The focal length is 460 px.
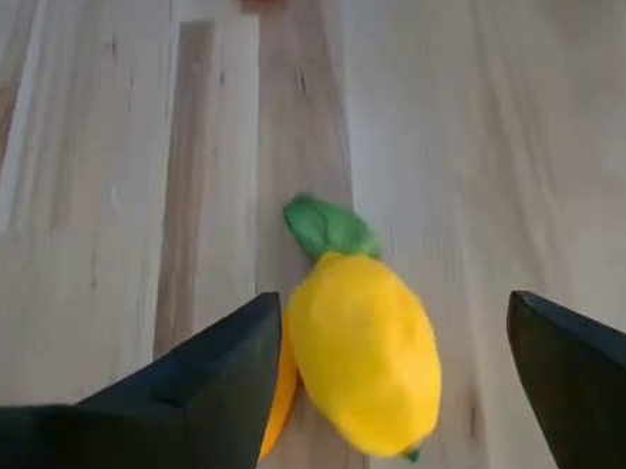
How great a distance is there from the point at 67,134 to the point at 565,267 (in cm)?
24.6

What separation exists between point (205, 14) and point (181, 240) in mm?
132

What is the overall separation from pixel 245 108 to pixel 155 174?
54 millimetres

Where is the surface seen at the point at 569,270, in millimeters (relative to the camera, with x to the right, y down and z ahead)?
(104, 15, 176)

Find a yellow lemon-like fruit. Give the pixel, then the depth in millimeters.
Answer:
(363,348), 140 millimeters

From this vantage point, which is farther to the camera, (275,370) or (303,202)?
(303,202)

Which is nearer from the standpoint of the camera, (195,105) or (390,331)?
(390,331)

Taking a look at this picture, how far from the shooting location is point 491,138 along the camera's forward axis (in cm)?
20.2

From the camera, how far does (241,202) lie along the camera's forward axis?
215mm

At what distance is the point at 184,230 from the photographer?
8.49 inches

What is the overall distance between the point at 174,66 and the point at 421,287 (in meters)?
0.174

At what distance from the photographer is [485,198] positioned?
0.634 ft

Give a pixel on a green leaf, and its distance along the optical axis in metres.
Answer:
(329, 230), 0.182 metres

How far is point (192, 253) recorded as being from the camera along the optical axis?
21.1 cm

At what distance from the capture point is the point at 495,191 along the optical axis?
0.634 ft

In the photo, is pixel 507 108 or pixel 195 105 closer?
pixel 507 108

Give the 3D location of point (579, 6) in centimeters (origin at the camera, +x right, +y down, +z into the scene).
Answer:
(13.3, -11.4, 21.6)

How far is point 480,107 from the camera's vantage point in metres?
0.208

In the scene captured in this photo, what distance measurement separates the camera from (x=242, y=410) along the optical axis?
0.079m
